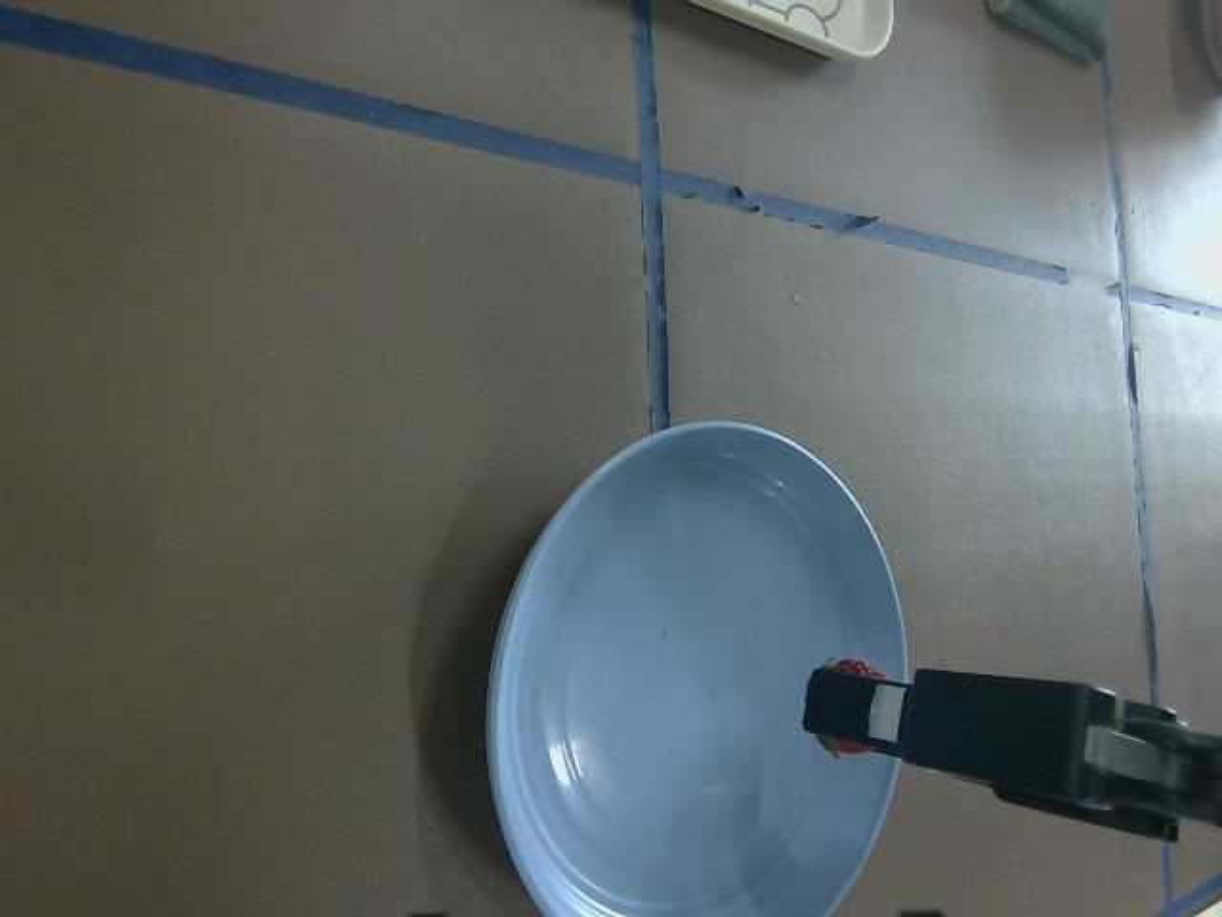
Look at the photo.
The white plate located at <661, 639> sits 33.8 cm from the camera.
